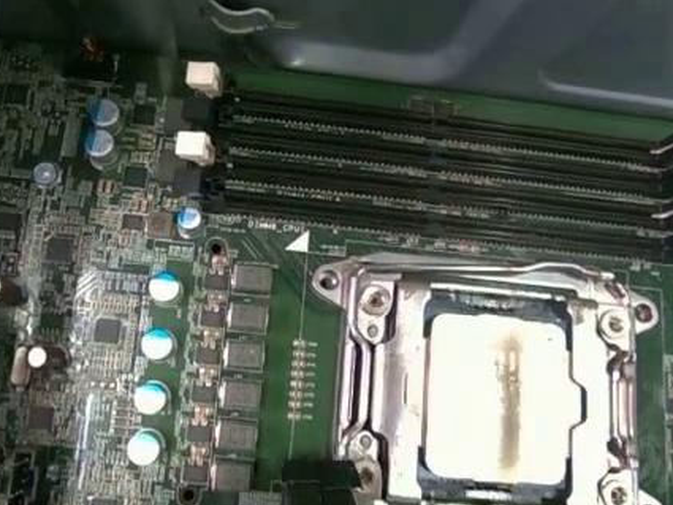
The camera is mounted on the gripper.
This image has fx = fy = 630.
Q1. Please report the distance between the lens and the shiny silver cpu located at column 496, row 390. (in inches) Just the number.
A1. 6.9

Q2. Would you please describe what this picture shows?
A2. It shows a close view of a green computer motherboard with a silver processor held in a metal frame, a row of long dark memory slots above it, and many small electronic components to the left.

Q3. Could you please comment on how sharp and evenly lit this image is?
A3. The image is slightly soft, with bright glare on the shiny metal parts and darker areas toward the top.

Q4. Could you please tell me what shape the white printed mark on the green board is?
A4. The white printed mark is a triangle.

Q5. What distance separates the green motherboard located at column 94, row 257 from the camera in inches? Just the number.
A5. 6.7

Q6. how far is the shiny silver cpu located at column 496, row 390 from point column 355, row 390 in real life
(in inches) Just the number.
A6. 1.5

